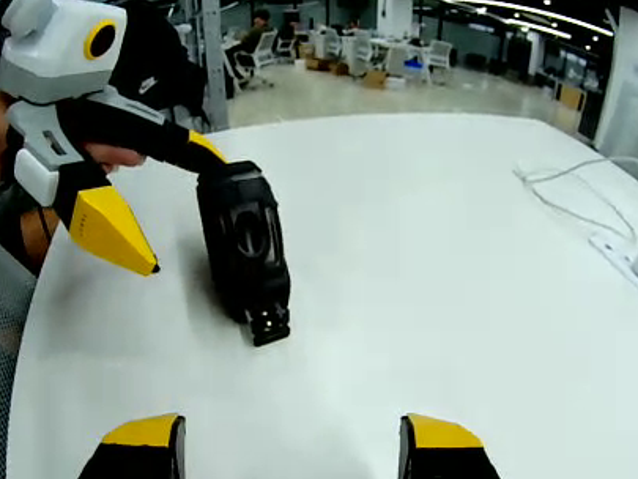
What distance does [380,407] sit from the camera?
164 millimetres

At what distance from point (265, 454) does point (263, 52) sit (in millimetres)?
5052

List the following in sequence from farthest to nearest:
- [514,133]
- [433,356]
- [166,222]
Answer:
[514,133] > [166,222] > [433,356]

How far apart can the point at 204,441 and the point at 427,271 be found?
0.640 ft

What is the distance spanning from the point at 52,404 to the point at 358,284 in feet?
0.77

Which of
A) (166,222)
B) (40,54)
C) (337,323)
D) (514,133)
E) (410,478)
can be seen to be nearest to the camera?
(410,478)

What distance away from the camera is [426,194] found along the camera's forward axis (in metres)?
0.34

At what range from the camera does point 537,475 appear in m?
0.12

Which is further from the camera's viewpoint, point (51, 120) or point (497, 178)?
point (497, 178)

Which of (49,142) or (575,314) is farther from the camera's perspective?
(575,314)

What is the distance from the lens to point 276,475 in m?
0.13

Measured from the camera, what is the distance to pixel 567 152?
514 millimetres

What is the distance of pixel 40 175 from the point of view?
103 millimetres

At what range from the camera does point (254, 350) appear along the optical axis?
0.648ft

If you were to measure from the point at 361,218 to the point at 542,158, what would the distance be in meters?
0.40

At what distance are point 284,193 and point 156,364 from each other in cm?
22.3

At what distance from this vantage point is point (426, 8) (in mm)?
4387

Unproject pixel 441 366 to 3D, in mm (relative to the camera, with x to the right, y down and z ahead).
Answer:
(75, 75, 182)

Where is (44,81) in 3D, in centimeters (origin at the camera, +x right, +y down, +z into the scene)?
(-14.5, -8.9, 11.9)

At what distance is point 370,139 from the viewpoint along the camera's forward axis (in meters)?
0.48

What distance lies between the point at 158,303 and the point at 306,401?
0.13 meters

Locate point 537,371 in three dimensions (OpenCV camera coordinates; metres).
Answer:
(0.146, 0.084, 0.172)

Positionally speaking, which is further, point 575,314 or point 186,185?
point 186,185
